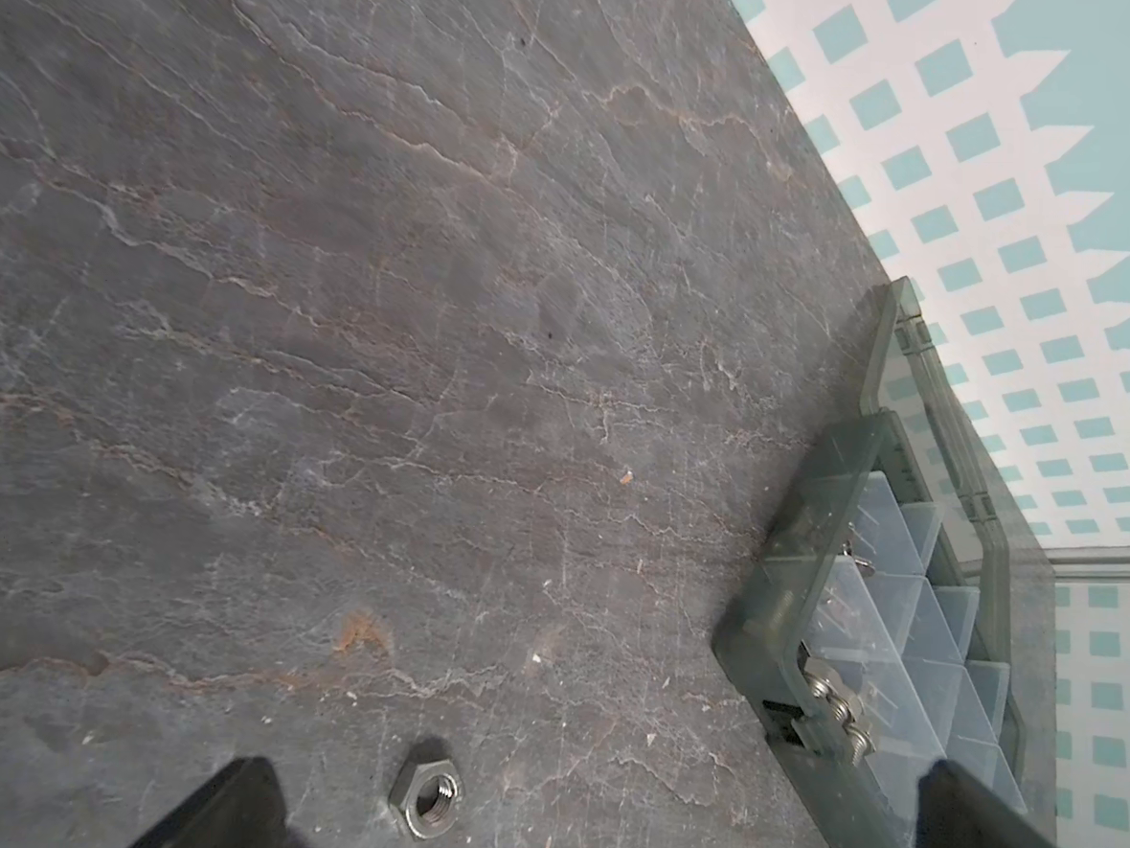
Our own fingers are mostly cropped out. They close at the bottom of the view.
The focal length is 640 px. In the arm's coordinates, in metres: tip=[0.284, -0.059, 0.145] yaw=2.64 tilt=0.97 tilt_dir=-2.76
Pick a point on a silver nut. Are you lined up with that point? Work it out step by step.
Silver nut: at (428, 790)
Where the gripper would land if lowered straight down: (267, 697)
Gap right in the image ≈ 0.055 m
Gap up in the image ≈ -0.033 m
Image right, in the arm's axes = (cos(yaw), sin(yaw)) = (cos(2.64), sin(2.64)) = (-0.877, 0.481)
Image up, in the arm's axes = (-sin(yaw), cos(yaw)) = (-0.481, -0.877)
Move = gap right * image right + gap up * image up = 0.055 * (-0.877, 0.481) + (-0.033) * (-0.481, -0.877) = (-0.032, 0.055) m
New position = tip + move = (0.284, -0.059) + (-0.032, 0.055) = (0.252, -0.004) m
Distance to move = sqrt((-0.032)^2 + 0.055^2) = 0.064 m
Lined up (within 0.02 m)? 0.064 >= 0.02, so no
